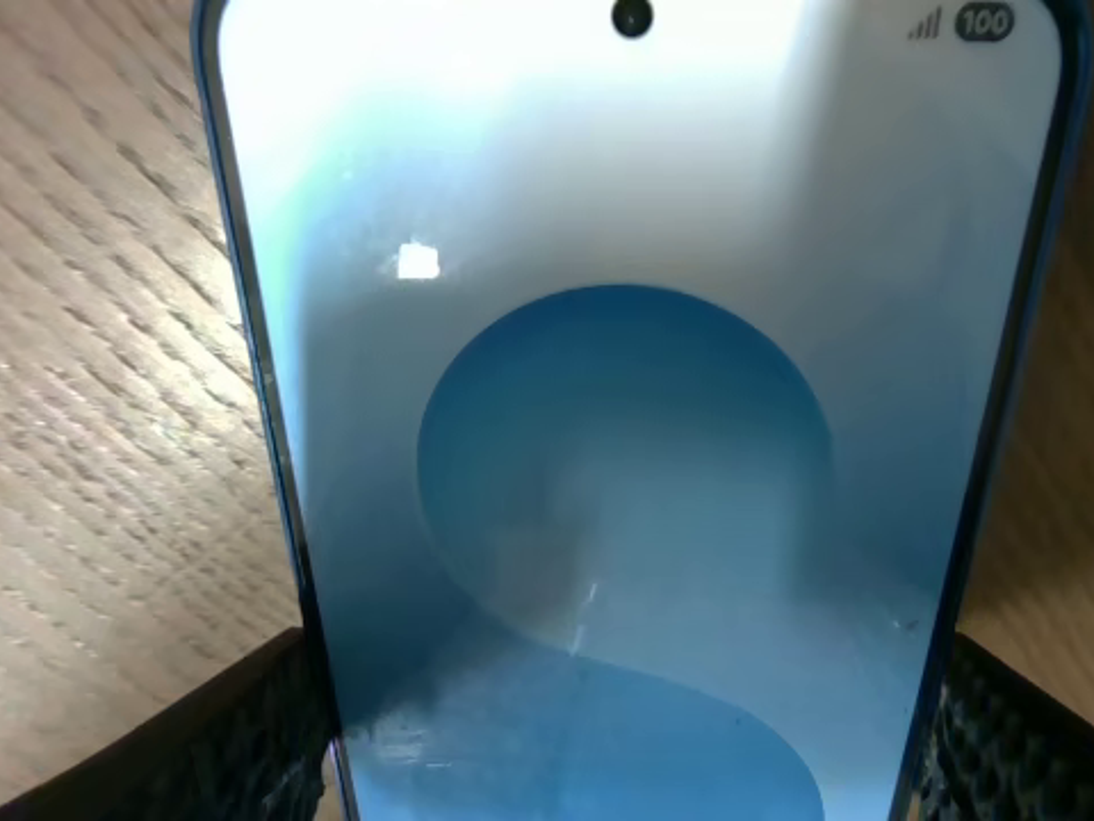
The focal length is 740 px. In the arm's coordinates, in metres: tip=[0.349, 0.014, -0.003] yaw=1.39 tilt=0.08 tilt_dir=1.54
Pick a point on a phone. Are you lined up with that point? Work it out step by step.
Phone: at (639, 231)
Spot straight below the gripper: (625, 673)
Gap right in the picture ≈ 0.001 m
Gap up in the picture ≈ 0.056 m
Picture right, in the arm's axes = (cos(yaw), sin(yaw)) = (cos(1.39), sin(1.39)) = (0.180, 0.984)
Picture up, in the arm's axes = (-sin(yaw), cos(yaw)) = (-0.984, 0.180)
Move = gap right × picture right + gap up × picture up = 0.001 × (0.180, 0.984) + 0.056 × (-0.984, 0.180) = (-0.055, 0.011) m
New position = tip + move = (0.349, 0.014) + (-0.055, 0.011) = (0.294, 0.025) m
Distance to move = √((-0.055)² + 0.011²) = 0.056 m
Lined up (within 0.02 m)? 0.056 ≥ 0.02, so no
